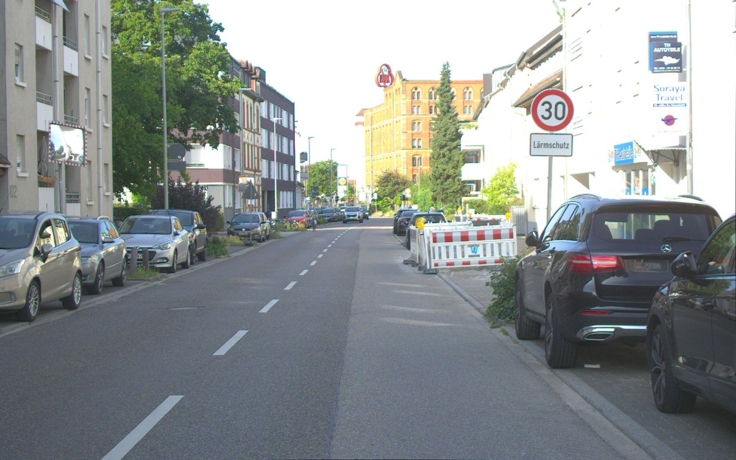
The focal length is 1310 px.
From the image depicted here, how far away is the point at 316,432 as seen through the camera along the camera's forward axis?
8.94 meters

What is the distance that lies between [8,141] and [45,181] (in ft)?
9.87

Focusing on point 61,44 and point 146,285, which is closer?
point 146,285

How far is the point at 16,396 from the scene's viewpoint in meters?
11.0

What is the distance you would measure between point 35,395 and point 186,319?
730 cm

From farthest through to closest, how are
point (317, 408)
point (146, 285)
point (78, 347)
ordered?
1. point (146, 285)
2. point (78, 347)
3. point (317, 408)

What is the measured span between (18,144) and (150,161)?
26.5m

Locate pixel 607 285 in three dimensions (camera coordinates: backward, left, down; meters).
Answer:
(-11.74, -2.16, 0.53)

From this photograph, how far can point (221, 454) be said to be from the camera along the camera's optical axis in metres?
8.16

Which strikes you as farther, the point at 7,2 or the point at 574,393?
the point at 7,2

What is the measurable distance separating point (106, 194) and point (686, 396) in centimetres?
4340

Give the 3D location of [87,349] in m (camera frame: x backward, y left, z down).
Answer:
(-14.50, 3.07, 1.36)

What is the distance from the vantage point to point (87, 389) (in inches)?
442

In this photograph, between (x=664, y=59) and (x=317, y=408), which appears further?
(x=664, y=59)

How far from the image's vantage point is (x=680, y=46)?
2996 centimetres

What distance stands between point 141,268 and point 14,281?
38.6 feet

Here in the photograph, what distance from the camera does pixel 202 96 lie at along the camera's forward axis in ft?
249

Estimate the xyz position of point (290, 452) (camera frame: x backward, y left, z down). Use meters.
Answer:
(-8.17, 0.47, 1.40)

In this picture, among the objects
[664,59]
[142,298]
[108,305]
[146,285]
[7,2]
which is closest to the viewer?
[108,305]

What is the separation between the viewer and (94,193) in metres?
48.9

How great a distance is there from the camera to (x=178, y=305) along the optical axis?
20954 mm

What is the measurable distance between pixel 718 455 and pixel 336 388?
3.87 meters

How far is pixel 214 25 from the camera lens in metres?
78.1
